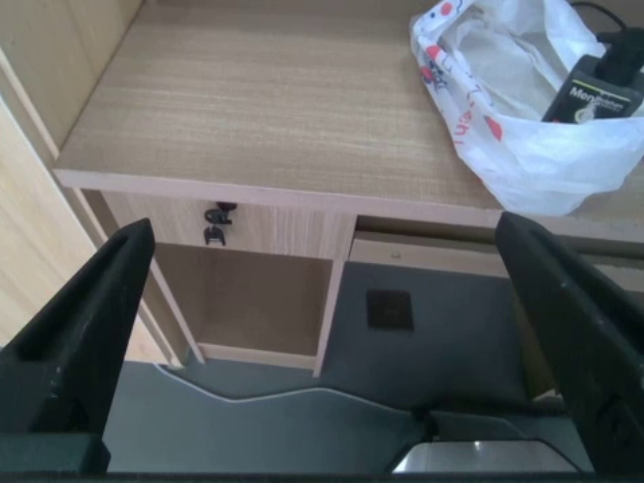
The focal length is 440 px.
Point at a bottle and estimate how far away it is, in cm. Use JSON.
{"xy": [605, 87], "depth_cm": 37.1}
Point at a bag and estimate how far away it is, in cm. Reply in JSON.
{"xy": [498, 47], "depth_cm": 53.8}
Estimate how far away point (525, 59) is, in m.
0.526
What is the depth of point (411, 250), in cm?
51.7
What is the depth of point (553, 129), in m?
0.348
